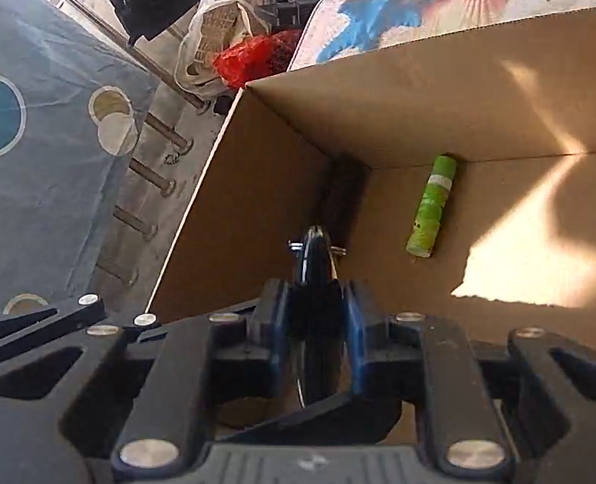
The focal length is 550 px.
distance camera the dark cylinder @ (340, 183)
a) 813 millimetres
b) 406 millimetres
b
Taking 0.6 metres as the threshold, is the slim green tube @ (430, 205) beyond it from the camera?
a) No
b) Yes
a
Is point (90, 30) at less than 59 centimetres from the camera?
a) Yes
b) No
b
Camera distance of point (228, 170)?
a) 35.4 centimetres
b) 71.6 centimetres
a
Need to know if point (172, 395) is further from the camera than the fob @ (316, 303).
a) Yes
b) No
b
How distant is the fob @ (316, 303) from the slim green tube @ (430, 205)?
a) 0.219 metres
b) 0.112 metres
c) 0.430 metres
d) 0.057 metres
a
